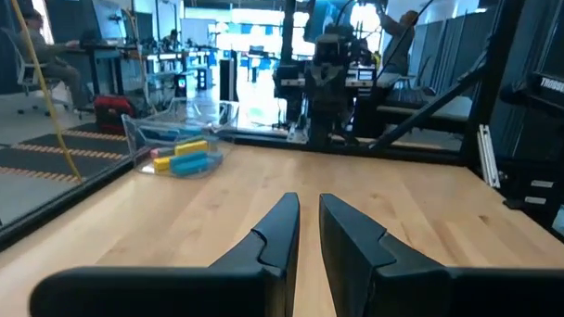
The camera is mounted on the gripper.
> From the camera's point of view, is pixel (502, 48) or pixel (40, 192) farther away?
Pixel (40, 192).
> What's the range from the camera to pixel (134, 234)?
Depth: 0.389 metres.
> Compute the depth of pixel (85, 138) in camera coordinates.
Roughly 3.271 metres from the viewpoint.
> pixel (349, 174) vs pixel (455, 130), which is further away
The more distant is pixel (455, 130).
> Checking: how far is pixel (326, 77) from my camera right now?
It's roughly 0.530 metres from the lens.
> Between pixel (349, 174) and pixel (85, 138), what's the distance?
About 3.513 metres.
